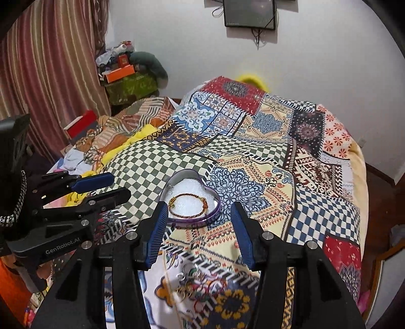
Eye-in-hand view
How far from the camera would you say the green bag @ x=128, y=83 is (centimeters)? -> Roughly 123.8 centimeters
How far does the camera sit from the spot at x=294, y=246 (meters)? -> Roughly 0.067 meters
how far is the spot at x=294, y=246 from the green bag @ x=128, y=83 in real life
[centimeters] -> Roughly 161.0 centimeters
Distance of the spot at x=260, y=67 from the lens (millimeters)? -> Roughly 1006 millimeters
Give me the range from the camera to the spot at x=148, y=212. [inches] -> Roughly 10.3 inches
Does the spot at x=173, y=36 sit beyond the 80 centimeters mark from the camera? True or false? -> True
